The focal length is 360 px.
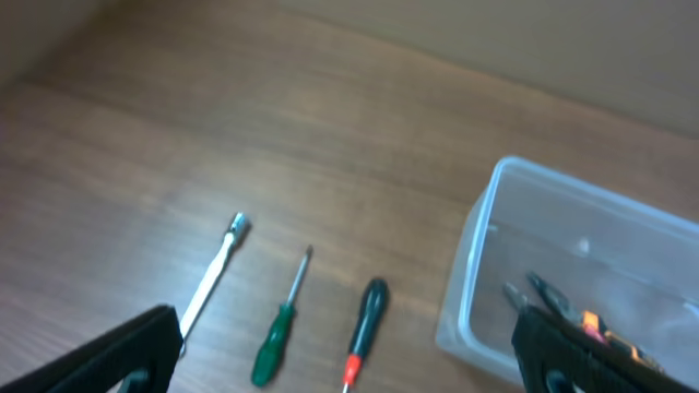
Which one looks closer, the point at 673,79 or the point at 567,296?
the point at 567,296

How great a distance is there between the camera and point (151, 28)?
51.5 cm

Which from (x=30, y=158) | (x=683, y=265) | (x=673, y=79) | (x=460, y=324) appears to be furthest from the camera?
(x=673, y=79)

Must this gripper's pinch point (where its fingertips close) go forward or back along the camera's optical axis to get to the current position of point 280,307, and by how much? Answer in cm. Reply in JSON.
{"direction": "forward", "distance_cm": 23.8}

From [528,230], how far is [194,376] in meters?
0.372

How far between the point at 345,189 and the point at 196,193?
0.167 metres

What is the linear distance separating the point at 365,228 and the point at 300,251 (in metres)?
0.074

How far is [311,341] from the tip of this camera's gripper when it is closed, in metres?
0.258

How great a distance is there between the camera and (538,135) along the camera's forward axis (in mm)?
483

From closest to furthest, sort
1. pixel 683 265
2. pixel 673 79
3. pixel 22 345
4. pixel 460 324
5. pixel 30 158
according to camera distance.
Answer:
pixel 460 324 → pixel 22 345 → pixel 683 265 → pixel 30 158 → pixel 673 79

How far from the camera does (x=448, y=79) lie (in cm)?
52.0

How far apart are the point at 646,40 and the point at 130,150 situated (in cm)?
63.9

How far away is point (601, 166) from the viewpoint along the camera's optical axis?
1.532ft

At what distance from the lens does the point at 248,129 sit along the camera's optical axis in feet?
1.451

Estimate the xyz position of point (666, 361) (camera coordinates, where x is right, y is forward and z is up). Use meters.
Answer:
(0.316, 0.351, -0.164)

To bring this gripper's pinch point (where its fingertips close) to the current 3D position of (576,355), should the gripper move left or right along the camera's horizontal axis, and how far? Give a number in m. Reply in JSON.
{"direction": "right", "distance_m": 0.046}

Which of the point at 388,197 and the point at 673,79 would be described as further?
the point at 673,79

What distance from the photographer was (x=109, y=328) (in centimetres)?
31.9

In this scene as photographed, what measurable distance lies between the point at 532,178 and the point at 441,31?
11.38 inches

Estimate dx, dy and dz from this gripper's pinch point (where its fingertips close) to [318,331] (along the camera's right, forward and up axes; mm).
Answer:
(-29, 240, -93)

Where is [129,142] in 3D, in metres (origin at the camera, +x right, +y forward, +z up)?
(-0.262, 0.417, 0.065)

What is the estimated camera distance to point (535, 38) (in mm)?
477

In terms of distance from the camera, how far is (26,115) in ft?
1.386

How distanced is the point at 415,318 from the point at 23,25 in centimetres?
59.1

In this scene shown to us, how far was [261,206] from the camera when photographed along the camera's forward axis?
1.288ft

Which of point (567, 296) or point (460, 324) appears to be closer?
point (460, 324)

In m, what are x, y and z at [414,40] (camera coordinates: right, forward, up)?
(0.098, 0.540, 0.239)
